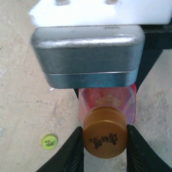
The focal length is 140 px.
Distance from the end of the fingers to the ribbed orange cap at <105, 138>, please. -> About 1 cm.
